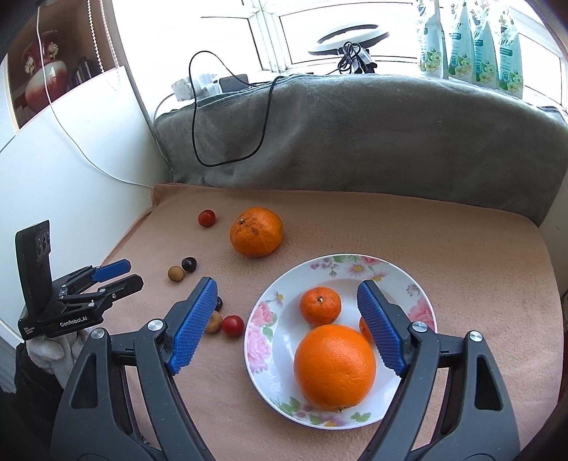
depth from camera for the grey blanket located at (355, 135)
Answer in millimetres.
roughly 257 millimetres
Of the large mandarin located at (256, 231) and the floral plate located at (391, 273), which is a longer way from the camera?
the large mandarin
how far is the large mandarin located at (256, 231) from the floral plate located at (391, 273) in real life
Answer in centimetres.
roughly 16.6 centimetres
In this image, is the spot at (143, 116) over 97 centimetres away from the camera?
no
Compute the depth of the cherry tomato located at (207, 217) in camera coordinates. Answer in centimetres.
roughly 37.4 centimetres
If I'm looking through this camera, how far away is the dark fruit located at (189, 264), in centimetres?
roughly 30.7 centimetres
